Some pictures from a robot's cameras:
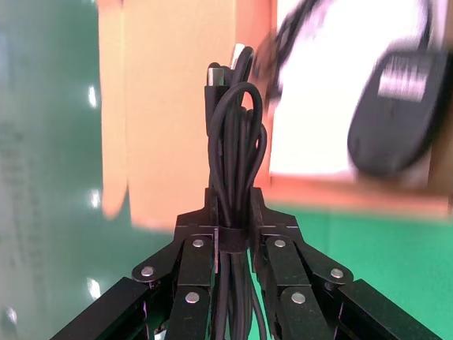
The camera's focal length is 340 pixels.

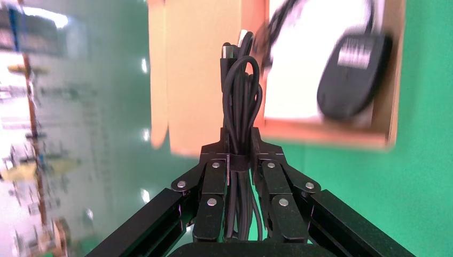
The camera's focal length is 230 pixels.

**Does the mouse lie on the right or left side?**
right

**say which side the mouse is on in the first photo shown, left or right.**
right

